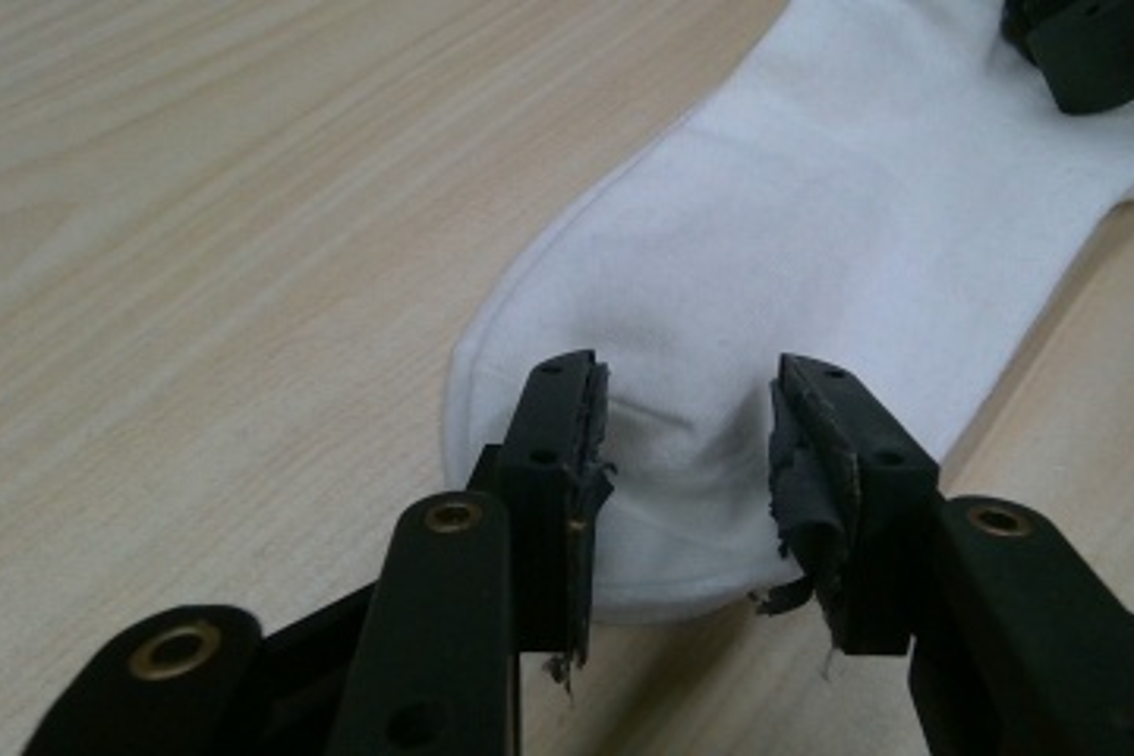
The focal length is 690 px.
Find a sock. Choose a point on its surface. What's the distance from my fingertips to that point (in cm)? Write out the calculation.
Where the fingertips would meet: pixel (688, 423), depth ~ 11.4 cm
Sock: pixel (848, 222), depth ~ 12.9 cm
Ahead = object depth - fingertip depth = 12.9 - 11.4 = 1.5 cm
Right of the fingertips ~ 3.2 cm
Down from the fingertips ~ -3.7 cm
Straight-line distance = sqrt(ahead**2 + right**2 + down**2) = sqrt(1.5**2 + 3.2**2 + (-3.7)**2) = 5.1 cm
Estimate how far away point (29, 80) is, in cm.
15.4
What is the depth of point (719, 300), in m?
0.112
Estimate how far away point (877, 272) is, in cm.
12.3
